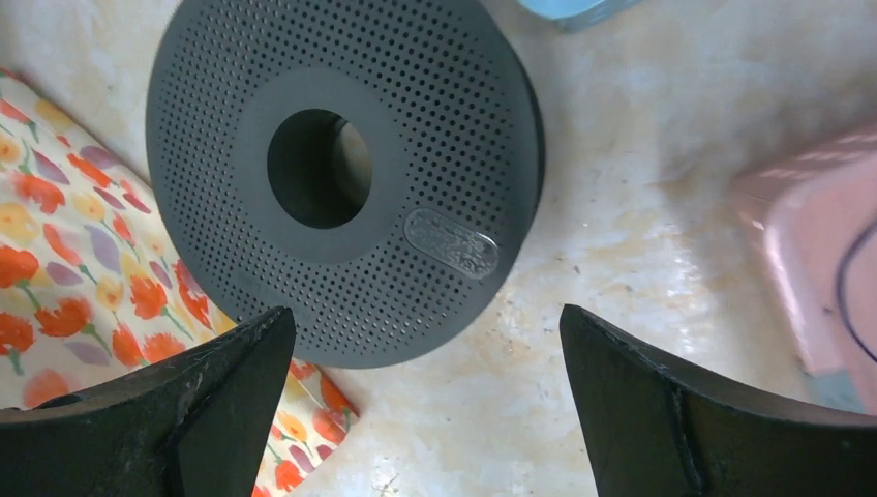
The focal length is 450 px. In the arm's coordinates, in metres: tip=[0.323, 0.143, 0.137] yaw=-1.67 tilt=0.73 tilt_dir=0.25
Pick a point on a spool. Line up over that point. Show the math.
Spool: pixel (345, 140)
Going straight down, the gripper lands at: (463, 277)
Error right in the picture ≈ -0.089 m
Error up in the picture ≈ 0.064 m
Picture right, in the arm's axes = (cos(yaw), sin(yaw)) = (cos(-1.67), sin(-1.67)) = (-0.099, -0.995)
Picture up, in the arm's axes = (-sin(yaw), cos(yaw)) = (0.995, -0.099)
Move = error right × picture right + error up × picture up = -0.089 × (-0.099, -0.995) + 0.064 × (0.995, -0.099) = (0.072, 0.082) m
Goal = tip + move = (0.323, 0.143) + (0.072, 0.082) = (0.395, 0.225) m
Length of the move = √(0.072² + 0.082²) = 0.109 m
Lined up already (within 0.02 m)? 0.109 ≥ 0.02, so no
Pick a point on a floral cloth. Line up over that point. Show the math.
Floral cloth: pixel (108, 310)
Going straight down, the gripper lands at: (463, 277)
Error right in the picture ≈ -0.298 m
Error up in the picture ≈ -0.063 m
Picture right, in the arm's axes = (cos(yaw), sin(yaw)) = (cos(-1.67), sin(-1.67)) = (-0.099, -0.995)
Picture up, in the arm's axes = (-sin(yaw), cos(yaw)) = (0.995, -0.099)
Move = error right × picture right + error up × picture up = -0.298 × (-0.099, -0.995) + (-0.063) × (0.995, -0.099) = (-0.033, 0.303) m
Goal = tip + move = (0.323, 0.143) + (-0.033, 0.303) = (0.290, 0.446) m
Length of the move = √((-0.033)² + 0.303²) = 0.305 m
Lined up already (within 0.02 m)? 0.305 ≥ 0.02, so no
